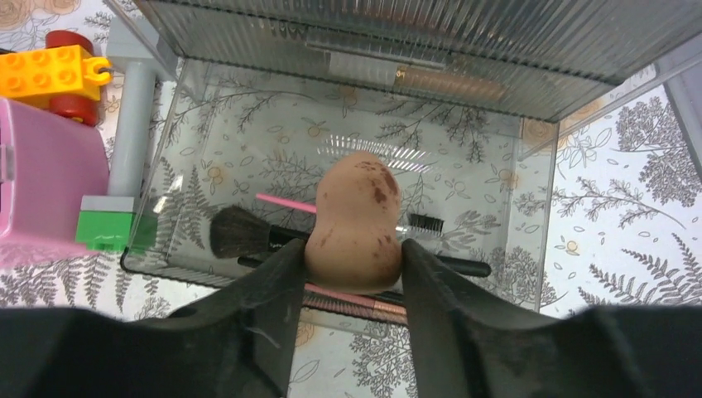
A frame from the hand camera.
how far away is the point at (x=598, y=72) from the camera in this shot -> Around 0.162 m
What distance separates the point at (x=497, y=227) from the camera? -> Around 0.263 m
0.13 m — is the point at (x=125, y=119) closer than that to the camera? Answer yes or no. -> No
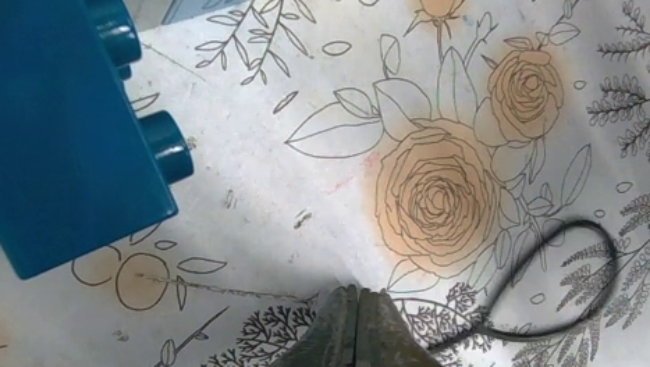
how far away is the point at (x=152, y=82) from the camera in this shot -> Around 0.134 m
What distance separates the point at (x=14, y=202) from the camera? -> Around 0.068 m
0.12 m — is the point at (x=569, y=211) closer than that to the camera? Answer yes or no. -> No
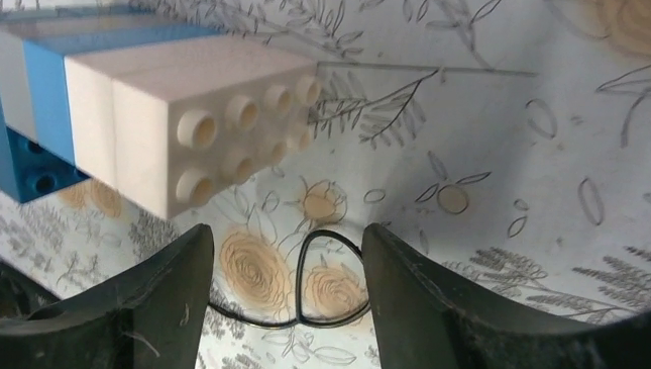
how far away is the point at (x=418, y=367) from the camera in this shot -> Around 0.087 m
What distance separates the point at (x=242, y=276) from the camera? -> Around 0.198 m
0.4 m — is the point at (x=280, y=243) closer than that to the camera? Answer yes or no. -> Yes
